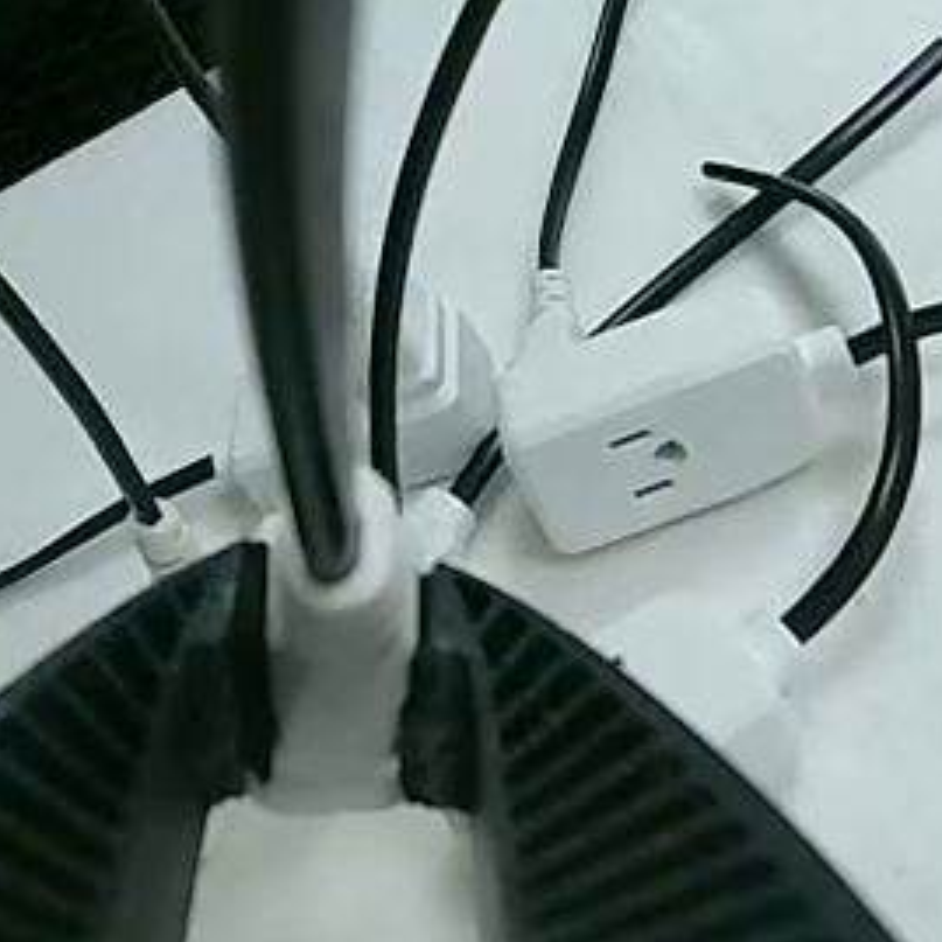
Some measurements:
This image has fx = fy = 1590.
- Need the white plug near (x=667, y=418)'s length. [centimetres] Tell me briefly.
- The span of the white plug near (x=667, y=418) along its longest direction is 5.8 centimeters.
- width check, the white plug near (x=667, y=418) vs 7.1 centimeters: is it wider
- no
- Report the depth value at the white plug near (x=667, y=418). [centimetres] Tell me briefly.
- The white plug near (x=667, y=418) lies at roughly 25.8 centimeters from the camera.
